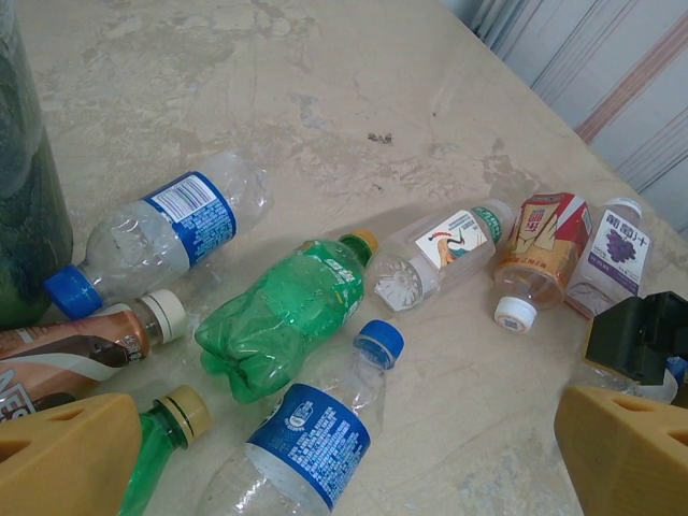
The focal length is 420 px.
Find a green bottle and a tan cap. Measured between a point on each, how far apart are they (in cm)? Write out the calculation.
Green bottle: at (259, 338), depth ~ 23.2 cm
Tan cap: at (187, 407), depth ~ 22.8 cm
Offset in the image plane ~ 5.4 cm
Depth offset = 23.2 - 22.8 = 0.4 cm
Straight-line distance = sqrt(offset in the image plane**2 + depth offset**2) = sqrt(5.4**2 + 0.4**2) = 5.4 cm
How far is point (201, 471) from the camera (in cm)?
23.7
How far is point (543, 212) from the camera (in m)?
0.368
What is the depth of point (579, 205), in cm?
36.4
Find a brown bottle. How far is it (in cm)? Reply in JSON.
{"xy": [54, 364], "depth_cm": 20.4}
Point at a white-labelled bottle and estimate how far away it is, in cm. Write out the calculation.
Pixel: (156, 237)
Edge pixels: (55, 302), (264, 170)
Size in pixels = sqrt((264 - 55)**2 + (302 - 170)**2) = 247 px
True size ~ 15.7 cm
Distance from the camera = focal length * true size / size in pixels = 420 * 15.7 / 247 = 26.7 cm
